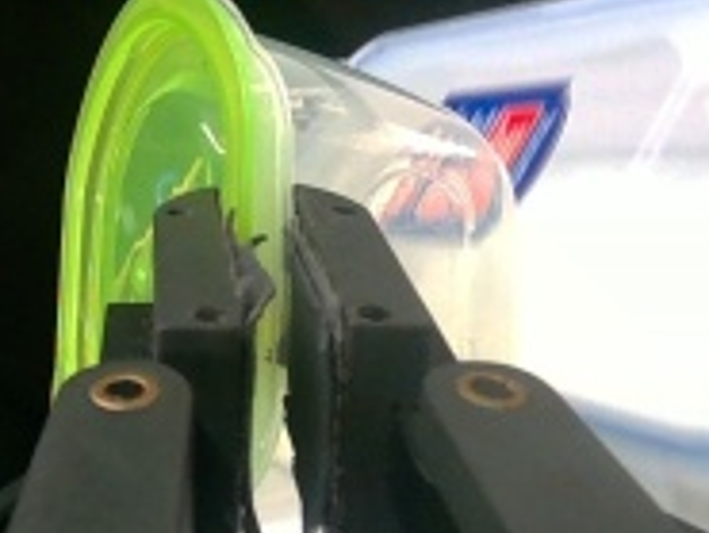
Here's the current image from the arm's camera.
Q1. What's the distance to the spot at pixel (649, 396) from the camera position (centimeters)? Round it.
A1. Roughly 16 cm.

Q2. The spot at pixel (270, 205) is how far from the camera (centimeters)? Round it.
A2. Roughly 10 cm.

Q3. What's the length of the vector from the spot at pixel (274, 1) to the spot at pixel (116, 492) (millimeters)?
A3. Roughly 1437 mm.

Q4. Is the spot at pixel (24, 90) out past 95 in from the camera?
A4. Nope.

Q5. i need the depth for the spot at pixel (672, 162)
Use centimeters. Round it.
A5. Roughly 19 cm.

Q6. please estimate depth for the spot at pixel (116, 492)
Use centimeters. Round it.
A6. Roughly 6 cm.

